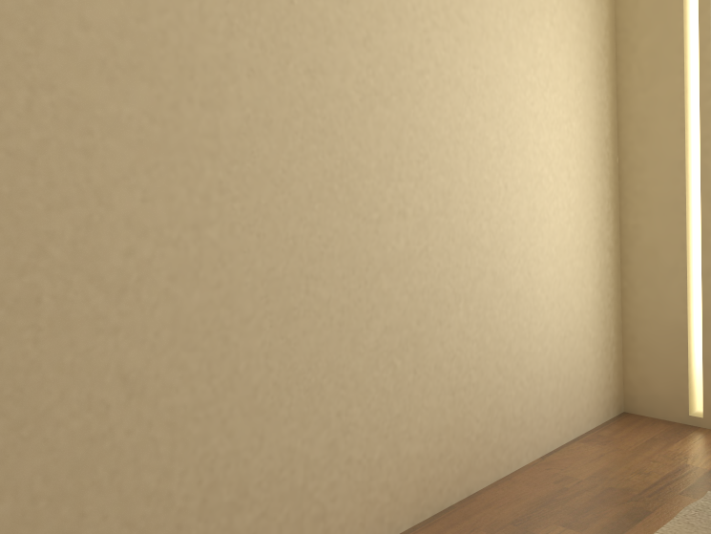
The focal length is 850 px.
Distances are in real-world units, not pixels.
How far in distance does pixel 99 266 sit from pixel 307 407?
36.8 inches

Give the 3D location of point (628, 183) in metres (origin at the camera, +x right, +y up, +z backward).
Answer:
(1.38, 0.42, -4.30)

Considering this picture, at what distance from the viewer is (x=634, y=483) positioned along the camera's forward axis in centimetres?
363

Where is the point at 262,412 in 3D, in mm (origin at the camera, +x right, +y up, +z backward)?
(-303, -474, -2776)

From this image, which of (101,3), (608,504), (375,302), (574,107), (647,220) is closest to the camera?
(101,3)

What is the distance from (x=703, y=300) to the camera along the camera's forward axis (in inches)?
162

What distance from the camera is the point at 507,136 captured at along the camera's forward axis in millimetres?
3635

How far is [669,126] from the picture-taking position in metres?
4.11

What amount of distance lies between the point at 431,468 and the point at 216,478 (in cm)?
107

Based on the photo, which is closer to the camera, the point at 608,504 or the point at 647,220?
the point at 608,504

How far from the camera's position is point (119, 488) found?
2.42m

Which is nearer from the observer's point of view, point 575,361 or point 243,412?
point 243,412

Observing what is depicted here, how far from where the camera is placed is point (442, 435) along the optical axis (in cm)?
345

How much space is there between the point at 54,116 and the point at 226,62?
0.59 metres

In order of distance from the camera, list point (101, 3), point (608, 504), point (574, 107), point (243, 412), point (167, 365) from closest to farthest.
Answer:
point (101, 3) → point (167, 365) → point (243, 412) → point (608, 504) → point (574, 107)

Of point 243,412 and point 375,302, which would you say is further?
point 375,302

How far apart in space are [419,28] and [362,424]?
1500 mm

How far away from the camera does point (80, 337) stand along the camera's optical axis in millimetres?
2303

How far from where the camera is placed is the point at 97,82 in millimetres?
2287

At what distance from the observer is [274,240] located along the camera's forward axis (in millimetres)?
2763

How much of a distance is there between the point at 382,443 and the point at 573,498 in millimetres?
906

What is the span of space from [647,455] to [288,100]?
2.40m

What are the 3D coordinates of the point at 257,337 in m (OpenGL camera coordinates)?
(-0.32, -0.23, -2.74)
